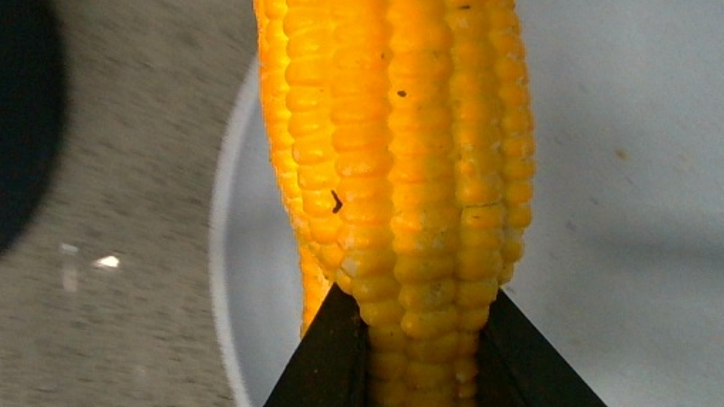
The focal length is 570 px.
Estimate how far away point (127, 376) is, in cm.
21.8
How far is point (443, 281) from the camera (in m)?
0.079
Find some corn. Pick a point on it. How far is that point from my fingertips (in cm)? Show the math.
Where the fingertips would meet: pixel (393, 276), depth ≈ 10.0 cm
Corn: pixel (394, 88), depth ≈ 7.9 cm
Ahead = object depth - fingertip depth = 7.9 - 10.0 = -2.1 cm
Right of the fingertips ≈ -0.2 cm
Down from the fingertips ≈ -3.1 cm
Total distance = sqrt(ahead^2 + right^2 + down^2) = sqrt((-2.1)^2 + (-0.2)^2 + (-3.1)^2) = 3.7 cm
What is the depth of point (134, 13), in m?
0.224
